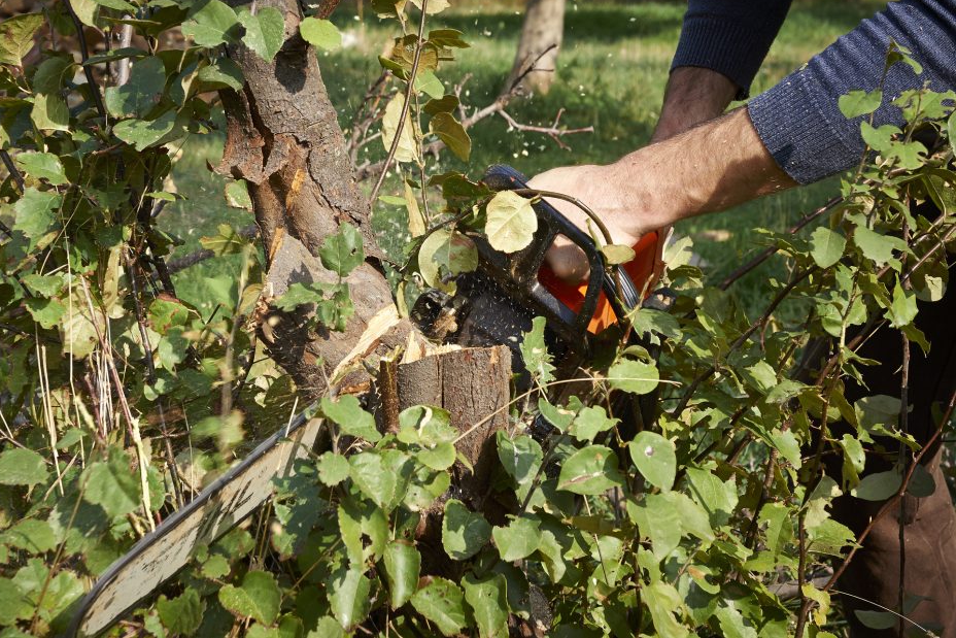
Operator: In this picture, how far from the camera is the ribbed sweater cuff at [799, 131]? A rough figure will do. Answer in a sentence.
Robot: In camera coordinates, the ribbed sweater cuff at [799, 131] has a depth of 123cm.
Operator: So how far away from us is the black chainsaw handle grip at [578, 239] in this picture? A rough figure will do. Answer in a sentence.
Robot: In this image, the depth of the black chainsaw handle grip at [578, 239] is roughly 117cm.
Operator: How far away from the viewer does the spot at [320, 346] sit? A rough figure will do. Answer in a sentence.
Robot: The spot at [320, 346] lies at roughly 119cm from the camera.
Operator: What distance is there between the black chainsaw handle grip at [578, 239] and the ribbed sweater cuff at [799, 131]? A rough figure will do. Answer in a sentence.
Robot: The straight-line distance between the black chainsaw handle grip at [578, 239] and the ribbed sweater cuff at [799, 131] is 23cm.
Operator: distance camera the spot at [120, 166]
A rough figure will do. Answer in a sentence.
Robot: The spot at [120, 166] sits 121cm from the camera.
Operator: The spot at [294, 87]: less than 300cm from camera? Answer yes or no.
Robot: Yes
